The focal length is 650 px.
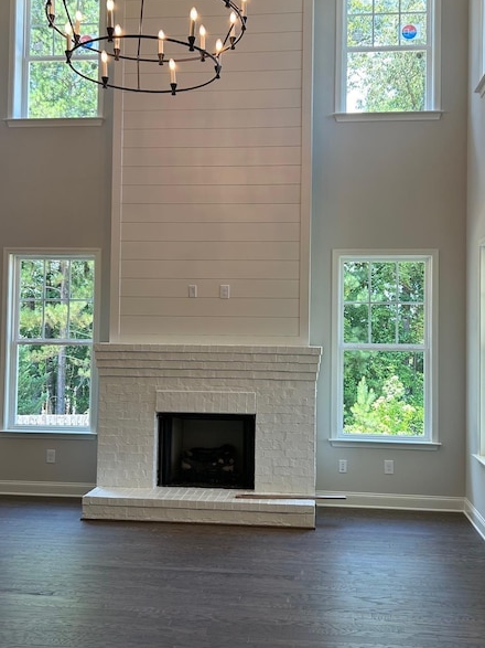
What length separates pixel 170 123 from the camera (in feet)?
18.7

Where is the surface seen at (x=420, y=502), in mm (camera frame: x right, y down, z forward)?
(1571, 1572, 5770)

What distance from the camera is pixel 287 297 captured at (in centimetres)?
557

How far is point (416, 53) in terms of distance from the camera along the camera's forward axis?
5848mm

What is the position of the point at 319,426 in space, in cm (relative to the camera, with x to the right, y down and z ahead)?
(69, 92, 591)

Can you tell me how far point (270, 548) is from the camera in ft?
15.4

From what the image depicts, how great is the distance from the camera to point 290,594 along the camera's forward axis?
3846mm

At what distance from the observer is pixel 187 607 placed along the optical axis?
3.65 metres

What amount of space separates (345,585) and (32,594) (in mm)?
1836

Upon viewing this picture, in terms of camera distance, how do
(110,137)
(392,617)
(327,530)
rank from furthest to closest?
(110,137) > (327,530) > (392,617)

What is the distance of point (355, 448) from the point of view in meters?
5.85

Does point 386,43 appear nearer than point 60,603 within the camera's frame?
No

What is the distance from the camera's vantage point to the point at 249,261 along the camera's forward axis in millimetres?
5624

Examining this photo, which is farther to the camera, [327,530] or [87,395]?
[87,395]

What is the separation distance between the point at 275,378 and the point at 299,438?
1.78 ft

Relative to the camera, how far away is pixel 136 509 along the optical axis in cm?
533

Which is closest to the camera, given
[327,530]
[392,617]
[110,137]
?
[392,617]

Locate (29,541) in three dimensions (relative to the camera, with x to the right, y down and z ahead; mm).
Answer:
(-1538, 1564, 4794)

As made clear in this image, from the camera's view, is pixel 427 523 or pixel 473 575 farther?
pixel 427 523

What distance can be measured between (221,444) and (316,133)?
9.77 feet

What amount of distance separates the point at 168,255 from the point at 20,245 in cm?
153

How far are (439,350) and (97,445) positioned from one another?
3.14m

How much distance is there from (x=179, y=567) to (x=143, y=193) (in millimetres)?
3137
